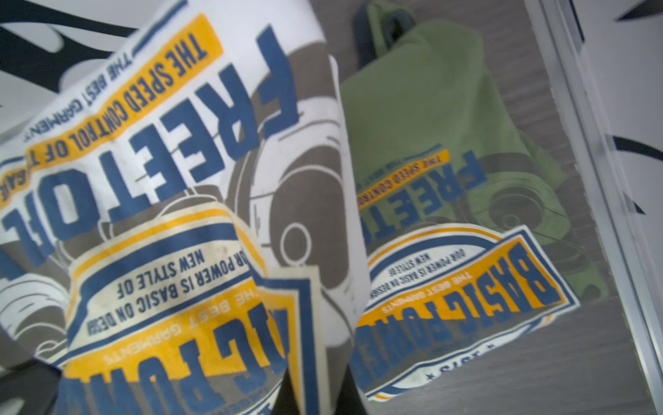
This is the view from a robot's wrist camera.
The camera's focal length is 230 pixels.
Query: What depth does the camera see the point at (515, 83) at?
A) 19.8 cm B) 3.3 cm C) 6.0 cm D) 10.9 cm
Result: A
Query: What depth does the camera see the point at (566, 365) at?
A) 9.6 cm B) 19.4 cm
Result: B
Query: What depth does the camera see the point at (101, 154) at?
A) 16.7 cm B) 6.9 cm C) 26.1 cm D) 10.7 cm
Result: D
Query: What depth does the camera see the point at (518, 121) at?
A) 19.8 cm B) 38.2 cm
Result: A
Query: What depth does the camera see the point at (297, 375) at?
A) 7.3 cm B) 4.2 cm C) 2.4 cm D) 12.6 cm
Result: A
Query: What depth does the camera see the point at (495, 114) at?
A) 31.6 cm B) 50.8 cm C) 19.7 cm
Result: C
